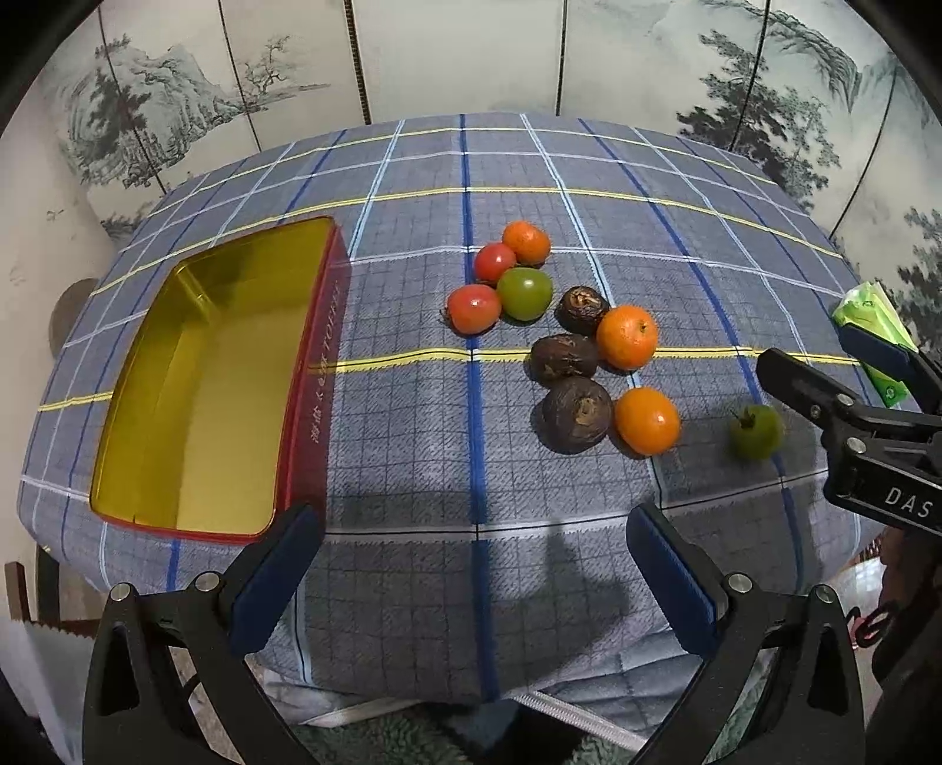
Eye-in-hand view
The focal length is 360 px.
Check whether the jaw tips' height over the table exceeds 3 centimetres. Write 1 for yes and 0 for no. 1
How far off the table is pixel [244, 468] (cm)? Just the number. 0.0
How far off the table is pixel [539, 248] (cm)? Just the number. 2.2
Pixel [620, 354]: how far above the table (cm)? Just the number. 2.0
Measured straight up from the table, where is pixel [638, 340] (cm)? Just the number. 2.8
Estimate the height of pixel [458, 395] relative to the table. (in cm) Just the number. 0.0
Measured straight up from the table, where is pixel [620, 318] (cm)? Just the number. 3.2
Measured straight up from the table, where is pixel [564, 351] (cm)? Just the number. 2.7
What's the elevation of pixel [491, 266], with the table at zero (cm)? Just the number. 2.1
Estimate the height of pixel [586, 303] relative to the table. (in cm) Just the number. 2.0
